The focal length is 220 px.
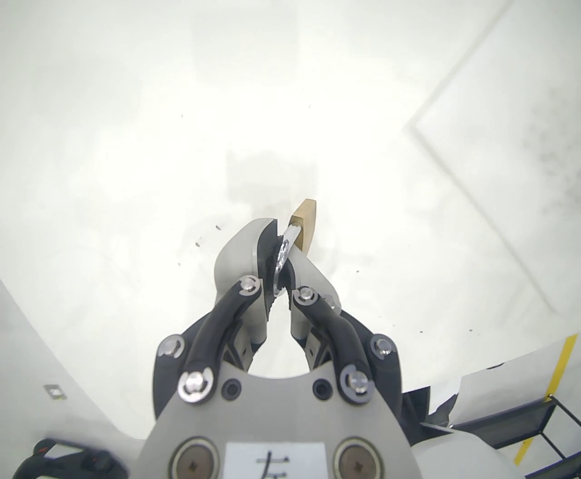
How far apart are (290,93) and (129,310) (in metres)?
0.234

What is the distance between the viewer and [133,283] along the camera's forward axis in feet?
0.633

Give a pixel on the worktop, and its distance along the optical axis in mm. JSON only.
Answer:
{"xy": [136, 136], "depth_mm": 150}

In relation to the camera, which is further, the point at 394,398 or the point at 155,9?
the point at 155,9

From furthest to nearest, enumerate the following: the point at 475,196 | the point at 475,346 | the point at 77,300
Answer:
the point at 475,346, the point at 77,300, the point at 475,196

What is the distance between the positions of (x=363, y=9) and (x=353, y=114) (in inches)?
2.50

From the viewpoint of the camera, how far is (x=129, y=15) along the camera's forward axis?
0.124 metres

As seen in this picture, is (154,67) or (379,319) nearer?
(154,67)

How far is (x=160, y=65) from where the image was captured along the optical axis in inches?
5.34

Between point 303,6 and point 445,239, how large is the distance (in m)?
0.205

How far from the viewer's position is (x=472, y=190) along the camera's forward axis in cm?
17.1

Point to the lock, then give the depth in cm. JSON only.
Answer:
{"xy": [306, 222], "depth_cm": 12.3}

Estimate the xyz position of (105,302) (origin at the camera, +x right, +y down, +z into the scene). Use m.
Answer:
(-0.168, 0.060, 0.199)

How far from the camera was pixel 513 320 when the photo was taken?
0.740 ft

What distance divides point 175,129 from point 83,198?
9.5 cm

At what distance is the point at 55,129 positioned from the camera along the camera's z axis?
145 millimetres

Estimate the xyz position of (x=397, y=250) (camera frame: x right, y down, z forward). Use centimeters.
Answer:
(10.1, 0.9, 18.9)

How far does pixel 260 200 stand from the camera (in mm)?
170

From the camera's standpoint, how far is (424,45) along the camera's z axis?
13.5cm
